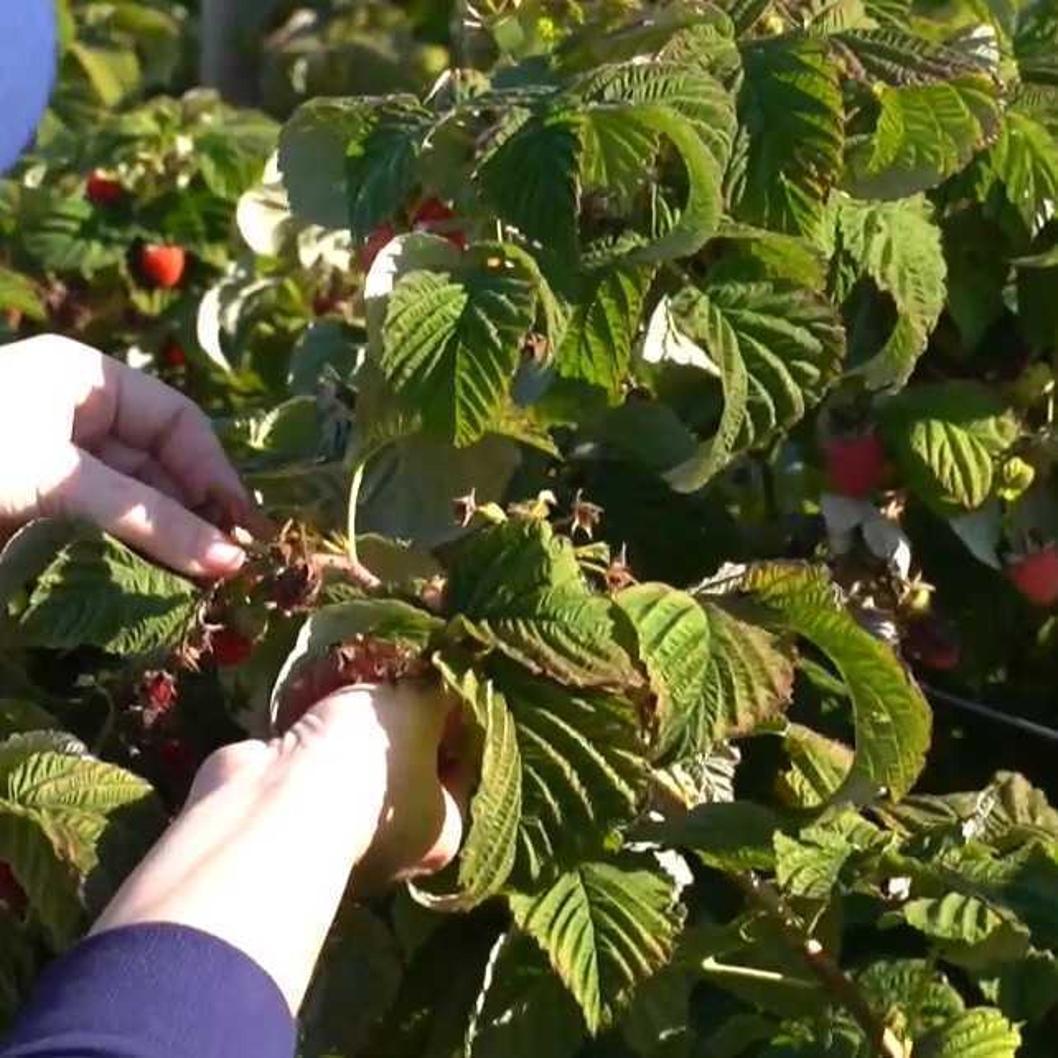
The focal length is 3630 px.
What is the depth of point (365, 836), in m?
1.113
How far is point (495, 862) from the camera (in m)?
1.128
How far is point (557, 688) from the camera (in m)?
1.140
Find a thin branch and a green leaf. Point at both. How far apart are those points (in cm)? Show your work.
Thin branch: at (752, 974), depth ~ 122.4 cm
Green leaf: at (488, 798), depth ~ 112.4 cm
Offset across the image ~ 11.1 cm
Depth offset = 122.4 - 112.4 = 10.0 cm
Straight-line distance = sqrt(offset across the image**2 + depth offset**2) = sqrt(11.1**2 + 10.0**2) = 14.9 cm
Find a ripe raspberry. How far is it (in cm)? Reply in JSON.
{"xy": [856, 465], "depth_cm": 138.4}
